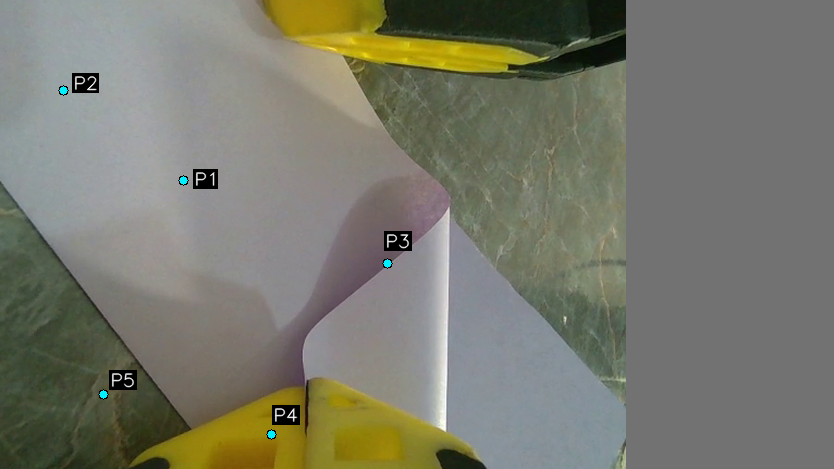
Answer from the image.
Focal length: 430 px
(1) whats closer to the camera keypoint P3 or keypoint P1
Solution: keypoint P1
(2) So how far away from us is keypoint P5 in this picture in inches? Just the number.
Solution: 2.9
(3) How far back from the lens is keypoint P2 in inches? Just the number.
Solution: 3.2
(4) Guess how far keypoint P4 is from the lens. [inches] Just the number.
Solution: 2.8
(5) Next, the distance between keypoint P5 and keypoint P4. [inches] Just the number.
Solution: 1.2
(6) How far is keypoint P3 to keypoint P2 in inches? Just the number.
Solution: 3.5
